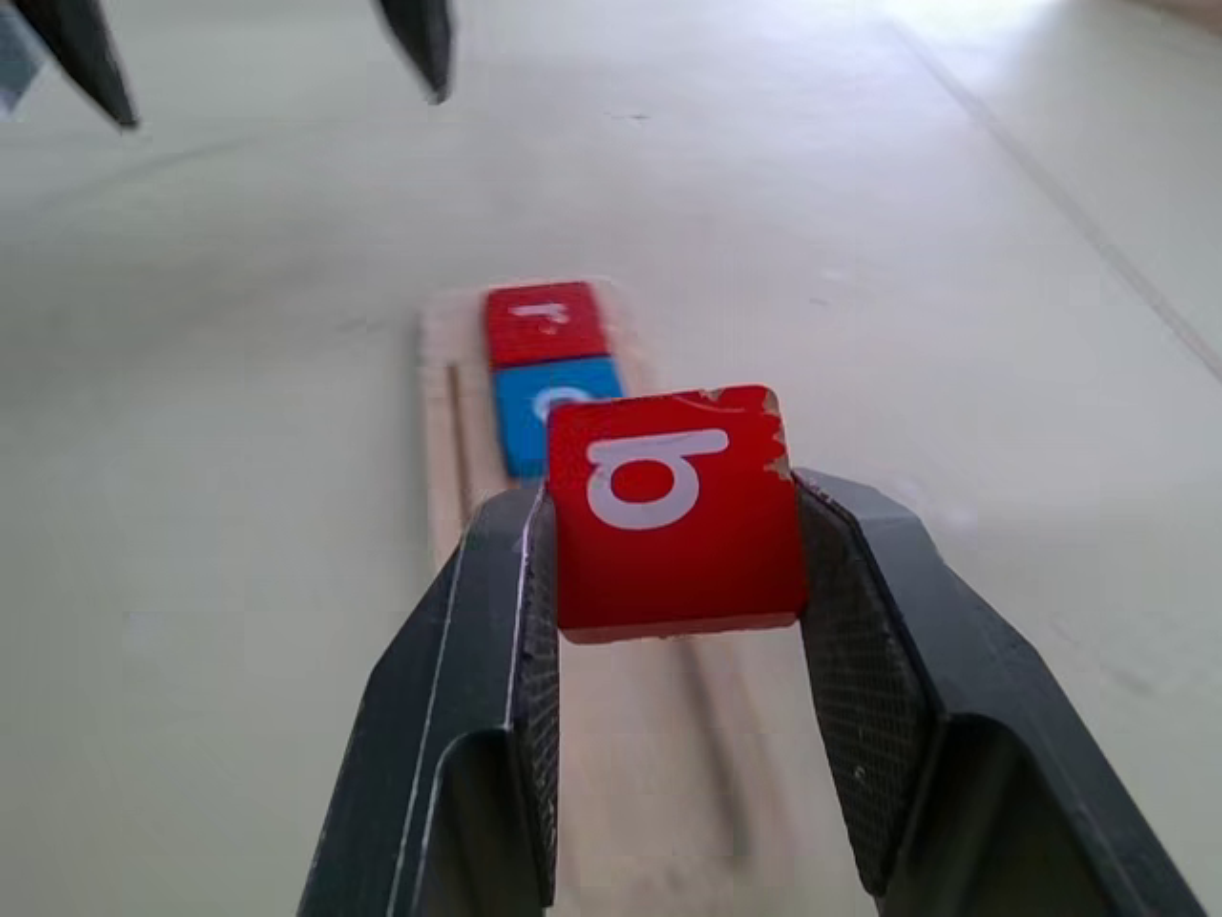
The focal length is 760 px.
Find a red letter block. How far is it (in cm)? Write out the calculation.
Pixel: (673, 486)
Edge pixels: (663, 396), (684, 633)
Size in pixels = sqrt((684 - 663)^2 + (633 - 396)^2) = 238 px
Physical size: about 3.2 cm
Distance from the camera = focal length * physical size / size in pixels = 760 * 3.2 / 238 = 10.2 cm
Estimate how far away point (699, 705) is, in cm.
14.7
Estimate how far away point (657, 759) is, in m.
0.141
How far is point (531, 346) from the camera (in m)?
0.208
